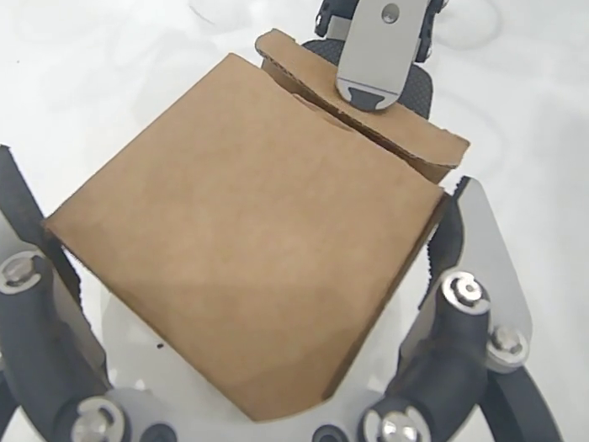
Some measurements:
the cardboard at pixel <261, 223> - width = 0.08m
